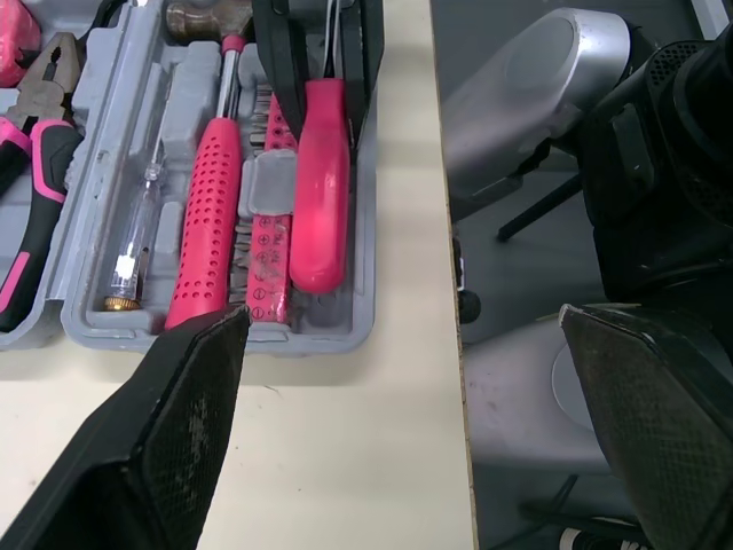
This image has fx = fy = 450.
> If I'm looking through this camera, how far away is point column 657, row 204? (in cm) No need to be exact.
24
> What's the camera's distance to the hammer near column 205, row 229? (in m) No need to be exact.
0.18
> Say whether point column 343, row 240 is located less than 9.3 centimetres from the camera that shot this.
no
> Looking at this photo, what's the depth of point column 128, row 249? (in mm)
185
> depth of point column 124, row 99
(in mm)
206
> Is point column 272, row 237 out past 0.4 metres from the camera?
no
